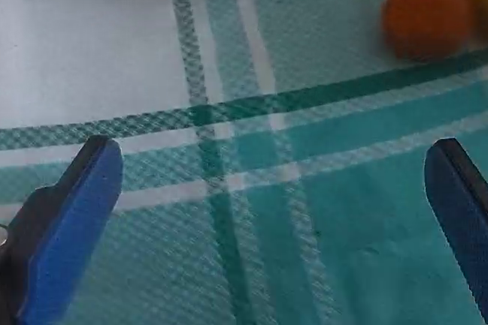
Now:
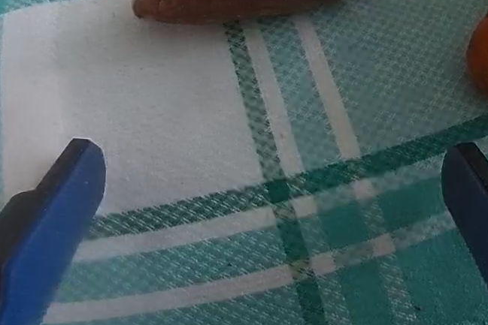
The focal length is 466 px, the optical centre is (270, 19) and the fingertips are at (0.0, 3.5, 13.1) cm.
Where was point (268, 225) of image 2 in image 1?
[191, 143]
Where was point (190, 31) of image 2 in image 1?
out of view
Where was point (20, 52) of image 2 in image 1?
out of view
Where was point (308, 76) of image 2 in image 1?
[238, 21]
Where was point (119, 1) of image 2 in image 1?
out of view
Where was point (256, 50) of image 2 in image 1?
out of view
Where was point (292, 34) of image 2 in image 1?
out of view
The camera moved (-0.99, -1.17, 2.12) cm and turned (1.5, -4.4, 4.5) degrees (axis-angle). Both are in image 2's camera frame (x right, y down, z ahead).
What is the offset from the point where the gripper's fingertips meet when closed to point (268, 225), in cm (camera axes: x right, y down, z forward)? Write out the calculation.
In image 1: (191, 143)
Lens distortion: too large to triangulate
Depth ≈ 11.2 cm
Right of the camera ≈ 0.0 cm
Down from the camera ≈ 5.3 cm
Offset = (right, down, depth) - fingertips = (0.0, 5.3, 11.2) - (0.0, 3.5, 13.1) = (0.0, 1.8, -1.9) cm
Between the fingers? maybe
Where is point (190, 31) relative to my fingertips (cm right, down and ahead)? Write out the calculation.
In image 1: out of view, so can't triangulate
Depth ≈ 14.6 cm
Right of the camera = (x - centre x) * depth / focal length = (190 - 270) * 14.6 / 466 = -2.5 cm
Down from the camera = (y - centre y) * depth / focal length = (31 - 19) * 14.6 / 466 = 0.4 cm
Offset = (right, down, depth) - fingertips = (-2.5, 0.4, 14.6) - (0.0, 3.5, 13.1) = (-2.5, -3.1, 1.5) cm
Between the fingers? no
